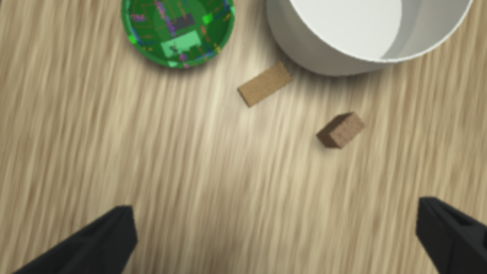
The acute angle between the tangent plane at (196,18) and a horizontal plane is 0°.
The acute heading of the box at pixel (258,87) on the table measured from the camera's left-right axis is 33°.
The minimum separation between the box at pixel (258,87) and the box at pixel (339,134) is 0.059 m.
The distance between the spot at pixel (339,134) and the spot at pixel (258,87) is 0.093 m.
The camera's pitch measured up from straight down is 5°.
